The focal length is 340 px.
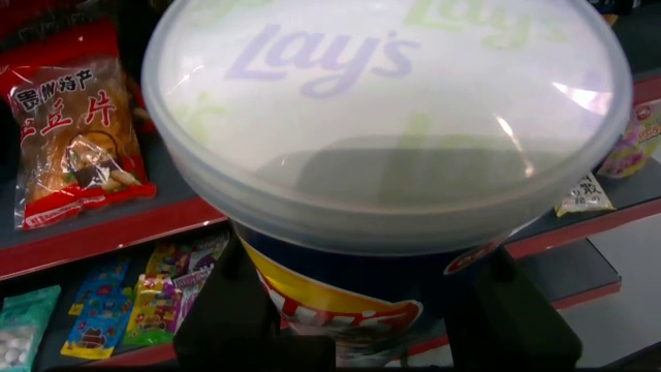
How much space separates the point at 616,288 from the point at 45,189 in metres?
1.488

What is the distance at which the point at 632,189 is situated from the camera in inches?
32.95

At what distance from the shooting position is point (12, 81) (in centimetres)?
45.4

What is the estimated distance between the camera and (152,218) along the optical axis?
16.59 inches

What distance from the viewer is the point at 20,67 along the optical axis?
455 millimetres

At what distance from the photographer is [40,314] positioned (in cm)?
79.7

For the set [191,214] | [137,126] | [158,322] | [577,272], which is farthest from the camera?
[577,272]

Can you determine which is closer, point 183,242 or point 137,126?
point 137,126

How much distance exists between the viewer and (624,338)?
3.541 feet

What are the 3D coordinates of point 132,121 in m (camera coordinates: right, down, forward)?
(-0.287, -0.101, 0.483)

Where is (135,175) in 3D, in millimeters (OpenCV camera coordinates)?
(-253, -21, 432)

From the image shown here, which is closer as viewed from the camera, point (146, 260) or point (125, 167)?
point (125, 167)

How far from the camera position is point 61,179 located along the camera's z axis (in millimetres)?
425

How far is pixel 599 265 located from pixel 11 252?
58.70 inches

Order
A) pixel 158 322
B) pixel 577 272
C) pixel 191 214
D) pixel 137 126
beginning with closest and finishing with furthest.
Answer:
pixel 191 214 → pixel 137 126 → pixel 158 322 → pixel 577 272

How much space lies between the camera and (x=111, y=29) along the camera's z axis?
1.565ft

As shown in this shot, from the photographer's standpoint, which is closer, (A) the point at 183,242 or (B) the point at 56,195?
(B) the point at 56,195

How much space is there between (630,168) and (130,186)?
43.30 inches

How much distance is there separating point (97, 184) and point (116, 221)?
5.3 centimetres

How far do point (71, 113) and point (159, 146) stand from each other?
113 mm

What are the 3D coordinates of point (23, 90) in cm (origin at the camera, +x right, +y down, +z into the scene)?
(-41.8, -13.7, 45.3)

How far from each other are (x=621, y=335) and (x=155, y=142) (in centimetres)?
144.9

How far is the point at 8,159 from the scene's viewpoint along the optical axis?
0.540 m
